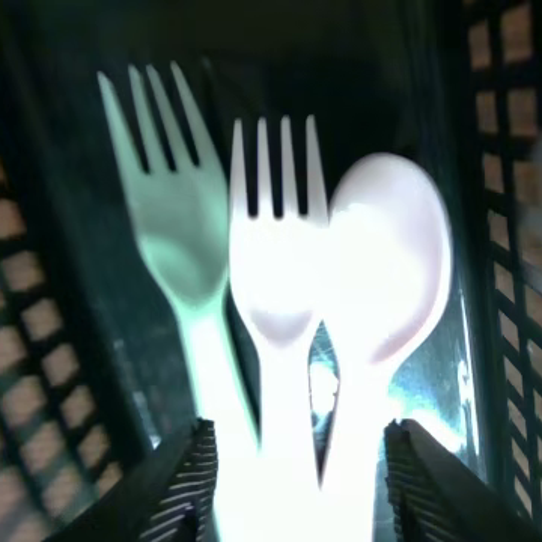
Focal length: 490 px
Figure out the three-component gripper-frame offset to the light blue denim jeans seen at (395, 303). The camera can't see the light blue denim jeans from here.
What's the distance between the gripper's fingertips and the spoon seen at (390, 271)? About 44 mm.
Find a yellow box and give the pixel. No yellow box in view, so I can't say.
